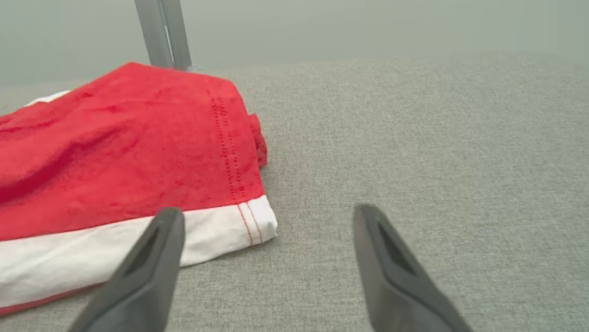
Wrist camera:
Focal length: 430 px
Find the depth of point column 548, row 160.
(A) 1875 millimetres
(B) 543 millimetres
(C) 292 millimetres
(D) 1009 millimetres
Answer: (C) 292 millimetres
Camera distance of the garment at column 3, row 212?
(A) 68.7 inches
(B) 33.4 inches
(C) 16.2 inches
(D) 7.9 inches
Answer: (D) 7.9 inches
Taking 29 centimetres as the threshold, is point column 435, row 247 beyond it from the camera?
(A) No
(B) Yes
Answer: (A) No
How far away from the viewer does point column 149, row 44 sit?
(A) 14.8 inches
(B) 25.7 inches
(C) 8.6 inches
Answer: (B) 25.7 inches
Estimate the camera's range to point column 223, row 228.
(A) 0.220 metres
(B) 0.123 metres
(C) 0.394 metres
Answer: (A) 0.220 metres
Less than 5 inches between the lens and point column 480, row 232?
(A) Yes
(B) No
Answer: (B) No
